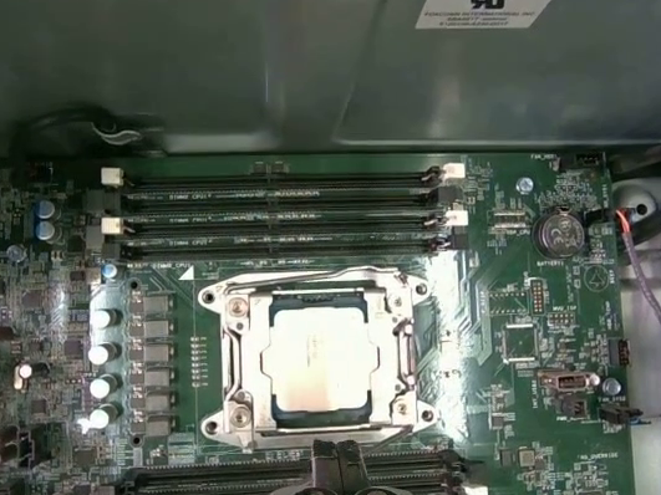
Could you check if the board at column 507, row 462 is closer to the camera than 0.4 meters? Yes
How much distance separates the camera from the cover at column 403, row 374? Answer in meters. 0.213 meters, roughly.
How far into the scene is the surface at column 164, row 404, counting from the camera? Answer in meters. That's 0.198 meters.
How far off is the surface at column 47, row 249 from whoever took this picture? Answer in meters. Approximately 0.206 meters.
